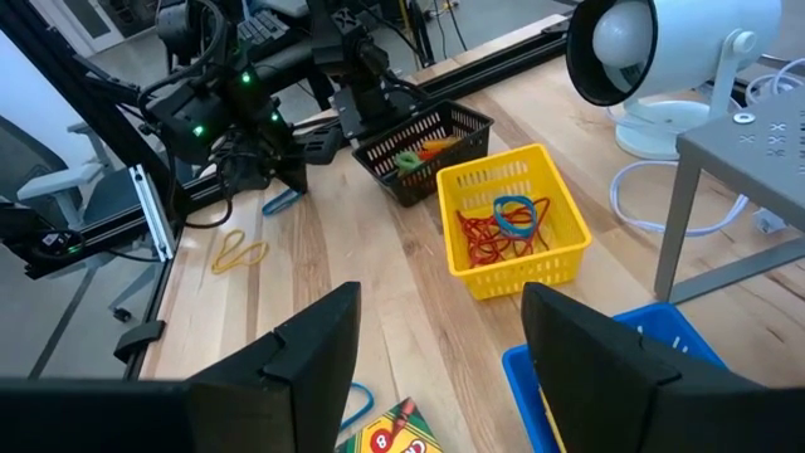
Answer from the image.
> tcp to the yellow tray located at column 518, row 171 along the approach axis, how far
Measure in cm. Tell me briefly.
33.5 centimetres.
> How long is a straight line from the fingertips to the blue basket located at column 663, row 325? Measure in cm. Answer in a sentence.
It's 22.1 centimetres.
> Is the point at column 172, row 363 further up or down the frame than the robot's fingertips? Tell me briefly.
The point at column 172, row 363 is further down in the frame.
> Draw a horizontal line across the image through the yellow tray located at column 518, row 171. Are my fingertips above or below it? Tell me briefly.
In the image, the fingertips are below the yellow tray located at column 518, row 171.
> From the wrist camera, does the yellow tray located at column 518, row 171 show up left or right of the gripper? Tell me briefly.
Easy: right.
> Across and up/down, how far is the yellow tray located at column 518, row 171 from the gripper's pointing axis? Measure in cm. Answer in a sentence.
Move 11.4 centimetres to the right and 4.2 centimetres down.
